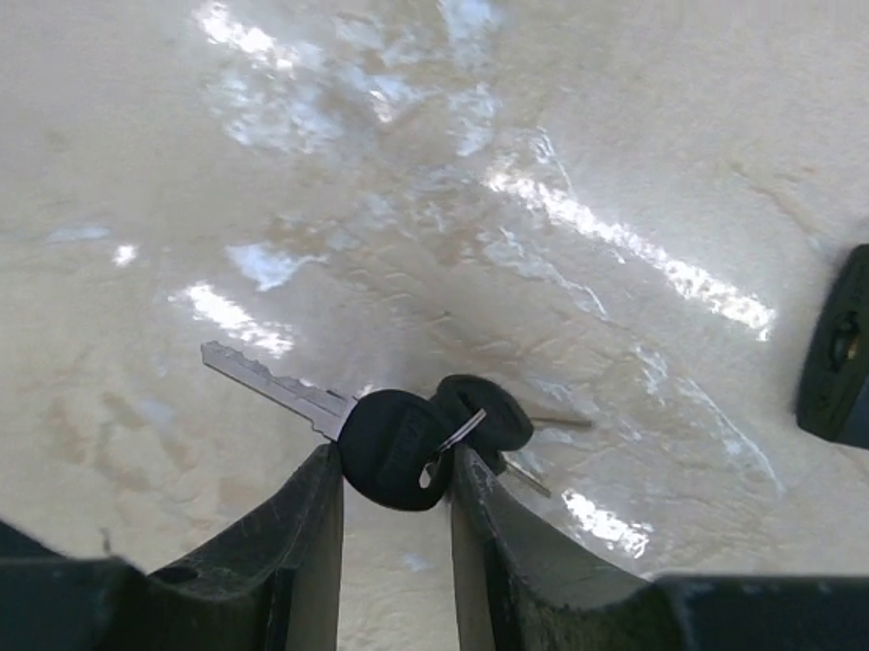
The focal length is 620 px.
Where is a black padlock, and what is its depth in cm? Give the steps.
Pixel: (847, 385)
Edges: (845, 265), (845, 443)
Size in the image = 443 - 265 = 178 px
Physical size: about 5.3 cm
Distance from the camera = focal length * physical size / size in the image = 620 * 5.3 / 178 = 18.5 cm
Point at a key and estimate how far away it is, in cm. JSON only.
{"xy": [389, 432], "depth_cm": 14.3}
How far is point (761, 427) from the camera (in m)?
0.20
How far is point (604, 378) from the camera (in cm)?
20.2
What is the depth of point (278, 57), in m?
0.20
